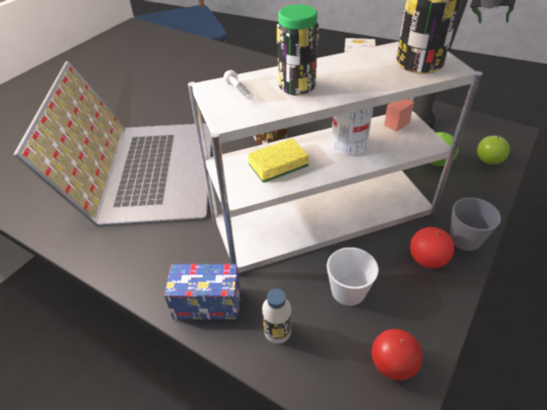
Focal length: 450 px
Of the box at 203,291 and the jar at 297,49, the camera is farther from the box.
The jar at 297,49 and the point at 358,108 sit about 13.5 cm from each other.
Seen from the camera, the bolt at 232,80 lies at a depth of 71.9 cm.
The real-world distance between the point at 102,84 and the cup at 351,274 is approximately 102.7 cm.
